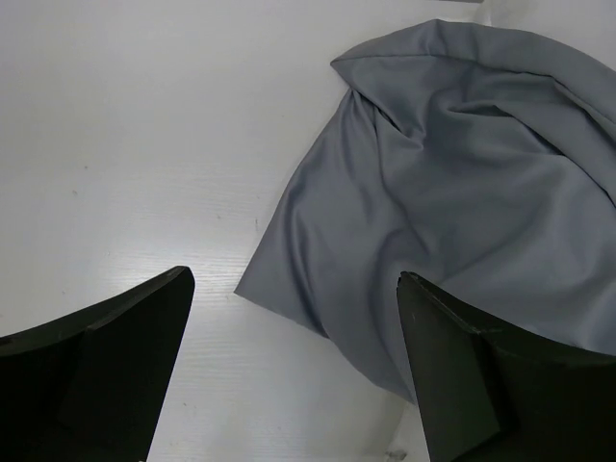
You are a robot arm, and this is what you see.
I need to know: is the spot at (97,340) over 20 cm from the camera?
no
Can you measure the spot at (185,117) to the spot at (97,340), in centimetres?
42.4 cm
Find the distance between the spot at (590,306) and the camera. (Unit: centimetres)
25.6 cm
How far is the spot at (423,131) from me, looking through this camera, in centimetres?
45.3 cm
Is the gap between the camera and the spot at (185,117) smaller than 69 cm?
yes
